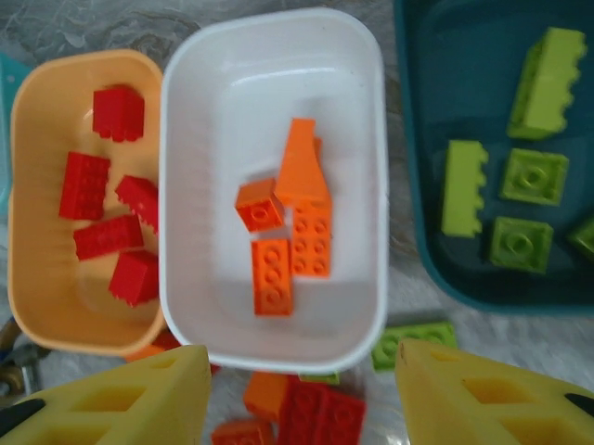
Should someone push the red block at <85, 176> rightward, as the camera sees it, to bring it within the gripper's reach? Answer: yes
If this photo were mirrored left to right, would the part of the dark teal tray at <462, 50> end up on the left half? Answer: yes
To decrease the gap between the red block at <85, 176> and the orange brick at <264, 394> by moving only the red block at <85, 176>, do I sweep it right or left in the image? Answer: right
